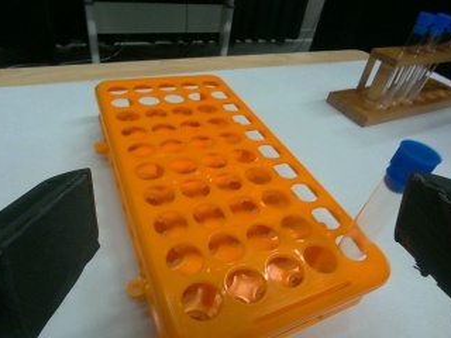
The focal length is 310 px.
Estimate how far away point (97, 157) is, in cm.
27.1
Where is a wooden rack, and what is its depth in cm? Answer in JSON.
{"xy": [354, 102], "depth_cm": 39.5}
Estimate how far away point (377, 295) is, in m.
0.204
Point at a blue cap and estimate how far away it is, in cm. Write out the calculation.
Location: (417, 158)
Edges: (387, 185), (426, 147)
Apparent size = sqrt((426 - 387)^2 + (185 - 147)^2) = 54 px
True size: about 2.2 cm
Depth = focal length * true size / apparent size = 310 * 2.2 / 54 = 12.6 cm
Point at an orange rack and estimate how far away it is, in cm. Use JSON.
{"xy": [238, 223], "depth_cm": 17.2}
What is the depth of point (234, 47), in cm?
239.5
